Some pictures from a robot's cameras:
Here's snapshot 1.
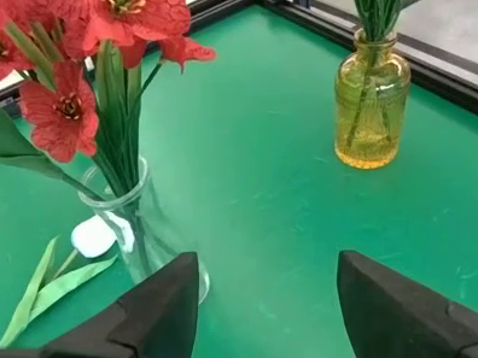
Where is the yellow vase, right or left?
right
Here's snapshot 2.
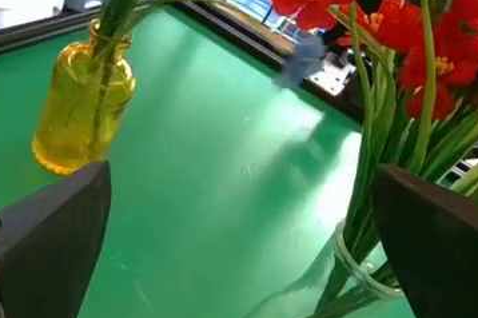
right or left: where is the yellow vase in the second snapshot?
left
